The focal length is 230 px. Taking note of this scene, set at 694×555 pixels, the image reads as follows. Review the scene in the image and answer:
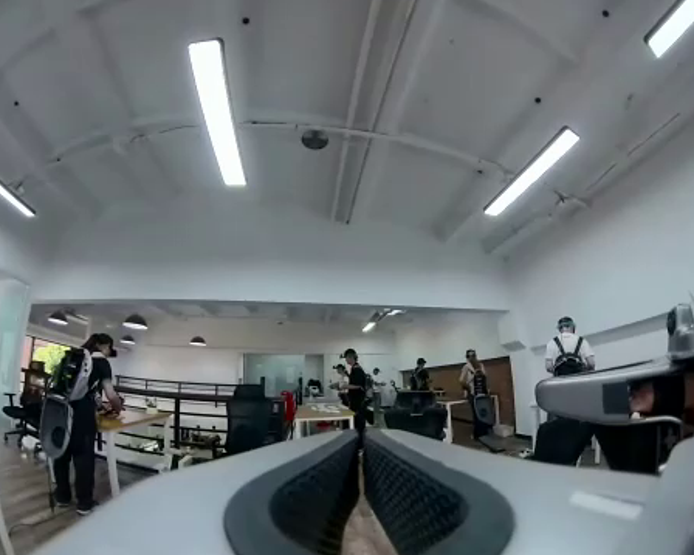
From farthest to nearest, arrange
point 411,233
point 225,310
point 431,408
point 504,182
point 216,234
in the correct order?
point 225,310
point 411,233
point 216,234
point 504,182
point 431,408

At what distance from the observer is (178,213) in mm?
3124

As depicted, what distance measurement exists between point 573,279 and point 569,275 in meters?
0.099

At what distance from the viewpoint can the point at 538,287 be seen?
9.826ft

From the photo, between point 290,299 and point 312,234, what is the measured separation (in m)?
1.022

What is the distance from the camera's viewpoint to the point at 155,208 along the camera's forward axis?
3079 millimetres

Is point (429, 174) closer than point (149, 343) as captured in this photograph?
Yes

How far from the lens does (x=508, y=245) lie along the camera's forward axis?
3.482 meters

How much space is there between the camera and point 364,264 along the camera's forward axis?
10.844ft

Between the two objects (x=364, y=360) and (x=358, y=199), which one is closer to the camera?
(x=358, y=199)

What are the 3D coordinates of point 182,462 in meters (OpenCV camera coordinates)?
(-1.723, 1.778, 1.635)

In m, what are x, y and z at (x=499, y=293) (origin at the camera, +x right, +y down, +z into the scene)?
(2.567, 0.205, 3.483)

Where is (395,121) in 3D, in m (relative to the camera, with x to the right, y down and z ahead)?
(0.436, -1.493, 2.042)

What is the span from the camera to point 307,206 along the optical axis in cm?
348.1

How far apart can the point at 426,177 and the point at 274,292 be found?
94.35 inches

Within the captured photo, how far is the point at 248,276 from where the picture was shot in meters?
2.945

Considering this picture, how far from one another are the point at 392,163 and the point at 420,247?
1.410 m

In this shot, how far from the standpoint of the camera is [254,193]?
319.7 cm

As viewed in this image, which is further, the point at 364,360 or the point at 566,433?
the point at 364,360

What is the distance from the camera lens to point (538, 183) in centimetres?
241.3

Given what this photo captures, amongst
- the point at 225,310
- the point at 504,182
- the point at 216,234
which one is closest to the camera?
the point at 504,182

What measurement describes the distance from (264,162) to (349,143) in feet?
3.514

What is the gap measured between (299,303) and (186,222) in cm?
209.4
